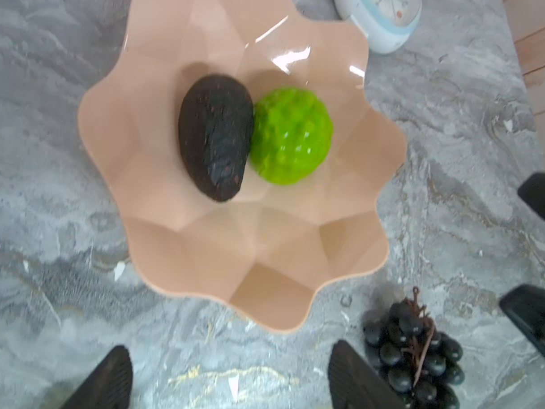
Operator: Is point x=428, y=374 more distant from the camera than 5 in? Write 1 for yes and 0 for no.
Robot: 1
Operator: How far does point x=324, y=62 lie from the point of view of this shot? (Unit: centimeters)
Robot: about 27.7 cm
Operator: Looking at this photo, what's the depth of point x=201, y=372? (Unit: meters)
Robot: about 0.246 m
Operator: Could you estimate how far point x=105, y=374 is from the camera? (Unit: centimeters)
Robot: about 7.7 cm
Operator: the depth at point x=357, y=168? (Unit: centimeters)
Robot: about 28.9 cm
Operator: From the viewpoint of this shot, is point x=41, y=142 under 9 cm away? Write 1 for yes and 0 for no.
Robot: 0
